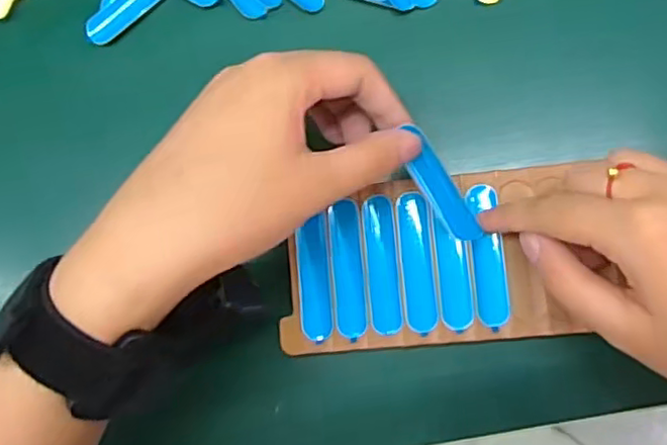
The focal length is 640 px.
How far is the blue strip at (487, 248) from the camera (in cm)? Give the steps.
Endpoints: (478, 184), (496, 330)
Actual span ≈ 6.5 cm
Span in the image = √((496 - 478)² + (330 - 184)²) = 147 px
Distance = focal length × actual span / span in the image = 640 × 6.5 / 147 = 28.3 cm
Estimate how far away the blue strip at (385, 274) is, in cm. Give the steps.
Endpoints: (374, 196), (388, 336)
Actual span ≈ 6.4 cm
Span in the image = √((388 - 374)² + (336 - 196)²) = 141 px
Distance = focal length × actual span / span in the image = 640 × 6.4 / 141 = 29.0 cm
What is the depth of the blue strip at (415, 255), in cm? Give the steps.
Endpoints: (408, 192), (423, 336)
Actual span ≈ 6.5 cm
Span in the image = √((423 - 408)² + (336 - 192)²) = 145 px
Distance = focal length × actual span / span in the image = 640 × 6.5 / 145 = 28.7 cm
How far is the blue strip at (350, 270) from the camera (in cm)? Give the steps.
Endpoints: (341, 201), (353, 341)
Actual span ≈ 6.4 cm
Span in the image = √((353 - 341)² + (341 - 201)²) = 141 px
Distance = focal length × actual span / span in the image = 640 × 6.4 / 141 = 29.0 cm
